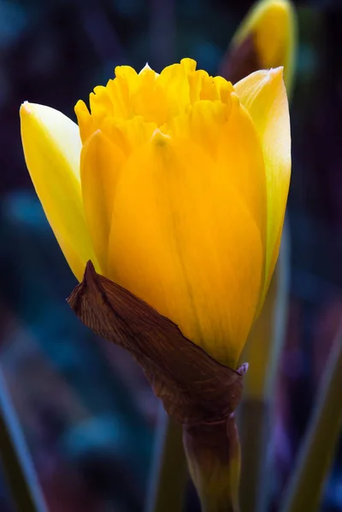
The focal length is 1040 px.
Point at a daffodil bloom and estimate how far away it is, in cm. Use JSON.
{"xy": [172, 192], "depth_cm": 13.4}
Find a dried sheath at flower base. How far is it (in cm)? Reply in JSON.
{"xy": [173, 380], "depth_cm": 14.3}
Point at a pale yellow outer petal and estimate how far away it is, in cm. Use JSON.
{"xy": [274, 149], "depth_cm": 14.5}
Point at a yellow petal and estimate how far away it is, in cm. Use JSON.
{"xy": [187, 243], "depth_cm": 13.6}
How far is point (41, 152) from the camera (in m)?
0.147
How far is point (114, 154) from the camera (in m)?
0.136
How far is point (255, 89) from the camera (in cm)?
15.1
